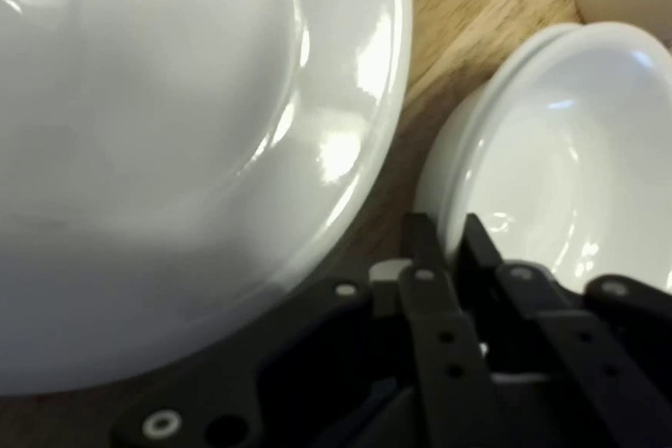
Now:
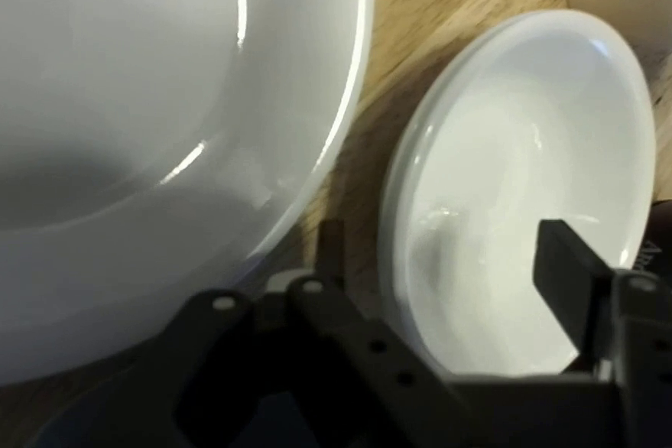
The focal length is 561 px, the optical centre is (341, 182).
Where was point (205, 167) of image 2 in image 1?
[270, 173]
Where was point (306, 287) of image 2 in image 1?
on the gripper
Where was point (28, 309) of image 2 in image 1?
[125, 311]
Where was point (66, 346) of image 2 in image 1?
[162, 345]
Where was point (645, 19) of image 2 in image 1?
[652, 13]
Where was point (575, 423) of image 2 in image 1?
on the gripper
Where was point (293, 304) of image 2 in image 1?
on the gripper
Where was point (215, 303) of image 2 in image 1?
on the gripper
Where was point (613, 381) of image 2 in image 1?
on the gripper
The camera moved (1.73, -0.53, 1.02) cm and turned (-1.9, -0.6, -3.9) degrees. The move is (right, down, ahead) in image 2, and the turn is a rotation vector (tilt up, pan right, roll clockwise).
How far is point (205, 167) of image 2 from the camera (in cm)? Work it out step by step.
In image 1: (270, 173)
Lens distortion: small
Without the rotation = (270, 173) rotated by (1.9, 0.6, 3.9) degrees = (277, 150)
Shift in x = 277 - 205 = 72 px
Pixels from centre = 277 - 341 = -64 px
Depth = (focal length * move right - pixels from centre * move ahead) / shift = (561 * 1.73 - (-64) * 1.02) / 72 = (970.53 - (-65.28)) / 72 = 1035.81 / 72 = 14.4 cm
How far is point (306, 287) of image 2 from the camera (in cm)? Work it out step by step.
In image 1: it moves with the camera, so can't triangulate
Estimated depth ≈ 12.2 cm
